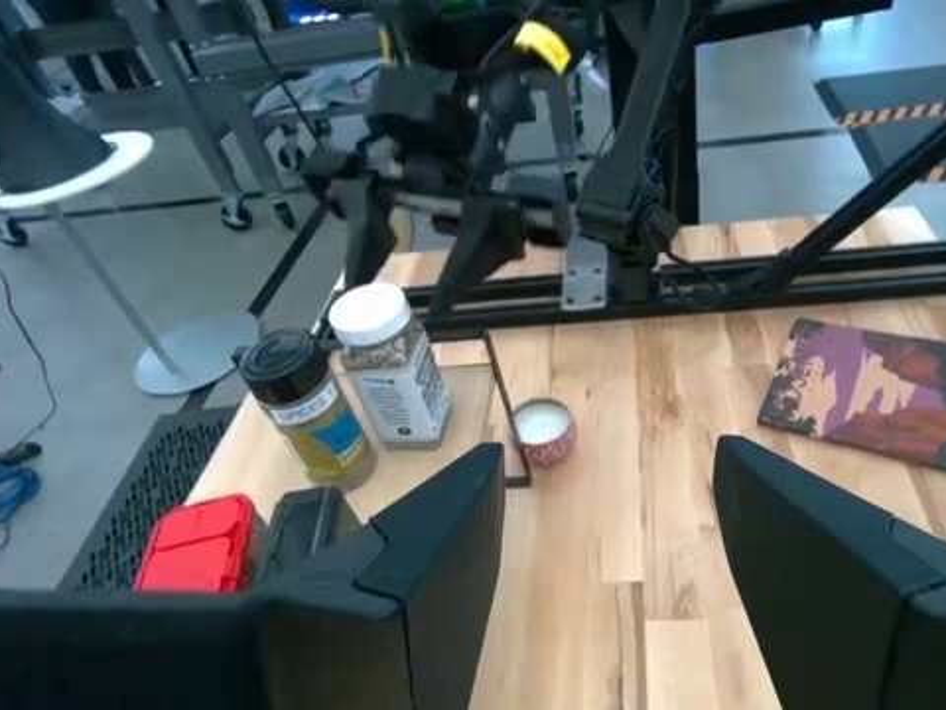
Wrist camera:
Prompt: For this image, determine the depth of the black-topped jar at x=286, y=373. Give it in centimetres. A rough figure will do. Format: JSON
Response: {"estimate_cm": 34}

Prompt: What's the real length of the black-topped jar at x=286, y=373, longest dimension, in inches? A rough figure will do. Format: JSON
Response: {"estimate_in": 4}

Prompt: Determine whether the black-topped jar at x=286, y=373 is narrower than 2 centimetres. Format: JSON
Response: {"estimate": false}

